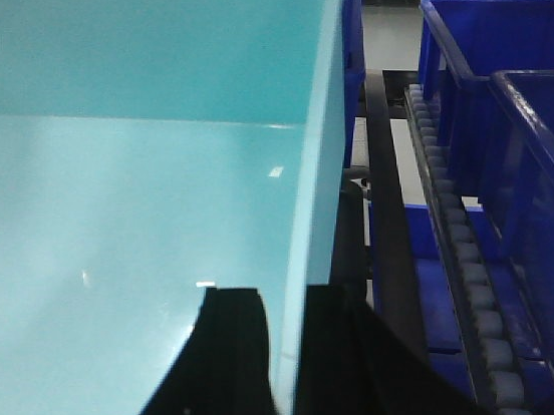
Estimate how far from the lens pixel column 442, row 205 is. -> 64.3 centimetres
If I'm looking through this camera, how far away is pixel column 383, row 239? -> 54.2 centimetres
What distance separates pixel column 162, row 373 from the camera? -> 21.7 centimetres
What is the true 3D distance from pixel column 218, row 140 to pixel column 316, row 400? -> 16.4 centimetres
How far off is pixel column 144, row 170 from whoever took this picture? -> 22.7 centimetres
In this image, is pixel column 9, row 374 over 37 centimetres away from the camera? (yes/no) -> No
